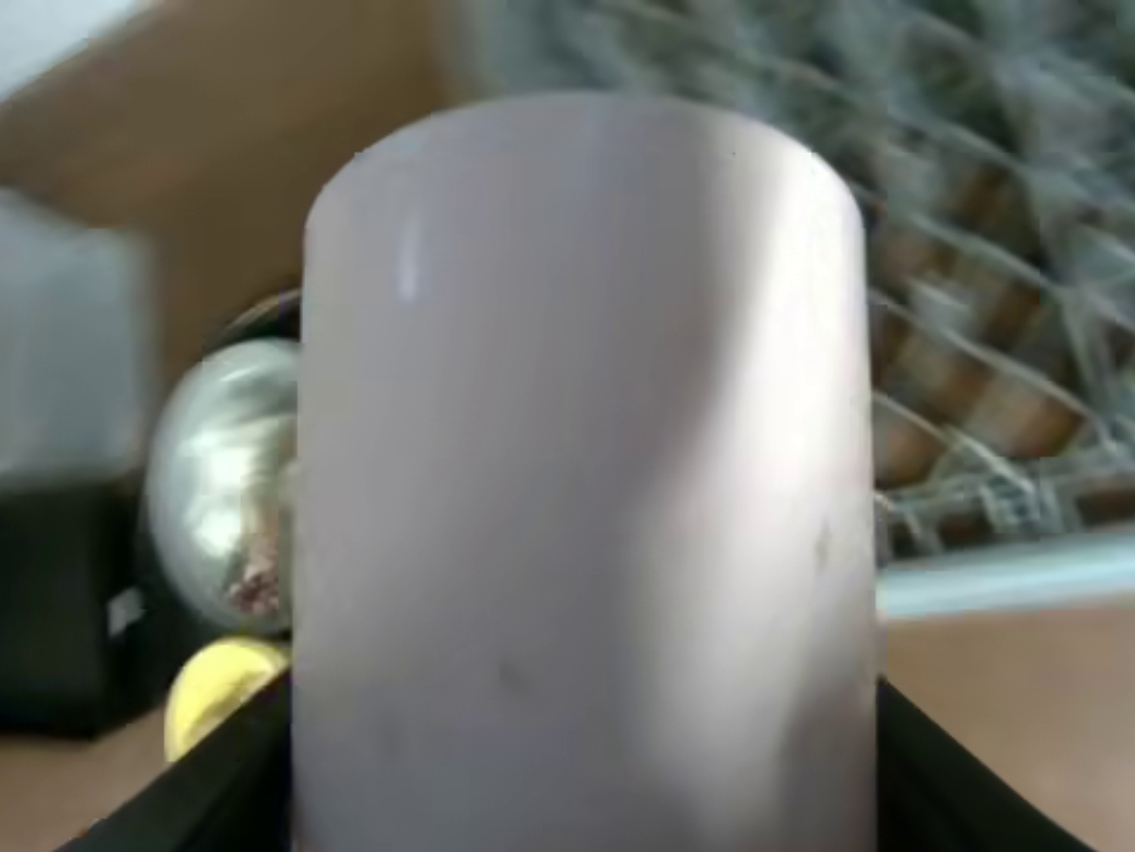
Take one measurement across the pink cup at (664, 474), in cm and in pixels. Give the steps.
Actual size ≈ 5.9 cm
Endpoints: (298, 474), (872, 474)
Apparent size = 872 − 298 = 574 px
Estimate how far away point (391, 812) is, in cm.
6.5
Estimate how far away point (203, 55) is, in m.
0.575
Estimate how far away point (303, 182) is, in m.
0.527
